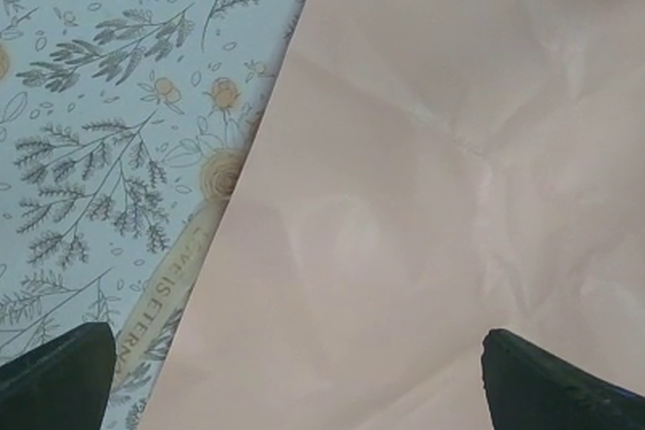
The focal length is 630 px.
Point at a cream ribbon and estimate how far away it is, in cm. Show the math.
Position in the image: (169, 289)
Edges: (148, 283), (184, 305)
Span in pixels = √((184 - 148)² + (305 - 283)²) = 42 px
Actual span ≈ 2.6 cm
Depth = focal length · actual span / span in pixels = 630 · 2.6 / 42 = 39.0 cm
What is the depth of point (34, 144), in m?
0.377
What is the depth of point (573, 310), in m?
0.492
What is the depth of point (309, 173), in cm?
42.5
